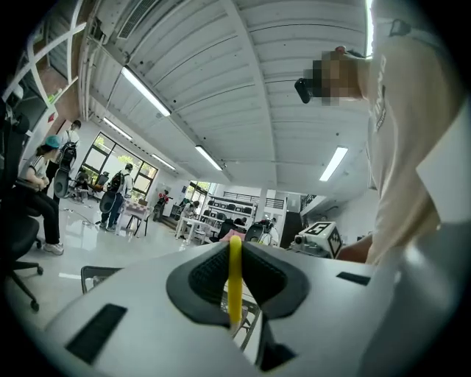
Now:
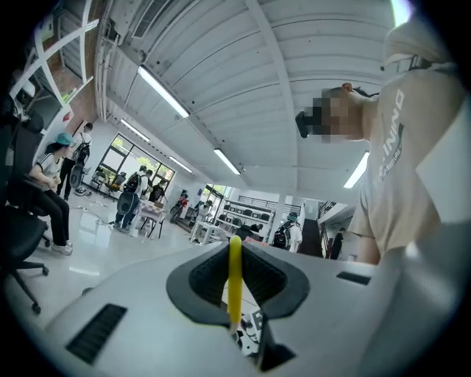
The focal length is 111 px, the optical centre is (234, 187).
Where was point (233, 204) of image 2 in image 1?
[217, 199]
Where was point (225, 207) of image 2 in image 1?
[209, 202]
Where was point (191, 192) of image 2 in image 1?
[175, 189]
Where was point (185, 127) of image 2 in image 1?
[166, 125]
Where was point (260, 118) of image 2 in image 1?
[239, 117]
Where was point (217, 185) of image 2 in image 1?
[201, 182]
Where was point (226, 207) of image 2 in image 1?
[210, 202]
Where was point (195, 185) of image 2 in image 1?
[178, 183]
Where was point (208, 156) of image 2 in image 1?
[190, 153]
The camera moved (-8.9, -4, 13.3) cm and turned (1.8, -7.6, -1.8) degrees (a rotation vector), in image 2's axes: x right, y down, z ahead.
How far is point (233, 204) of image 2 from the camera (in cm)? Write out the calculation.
Match in image 1: (217, 199)
Lens distortion: small
Corrected for the turn = (217, 199) rotated by (-1.8, 7.6, 1.8) degrees = (231, 202)
Shift in x = 231 - 233 = -2 px, too small to triangulate
Estimated depth ~ 423.0 cm
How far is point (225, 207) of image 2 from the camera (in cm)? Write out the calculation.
Match in image 1: (209, 202)
Lens distortion: small
Corrected for the turn = (209, 202) rotated by (-1.8, 7.6, 1.8) degrees = (224, 205)
Shift in y = 205 - 207 = -2 px, too small to triangulate
Estimated depth ~ 427.0 cm
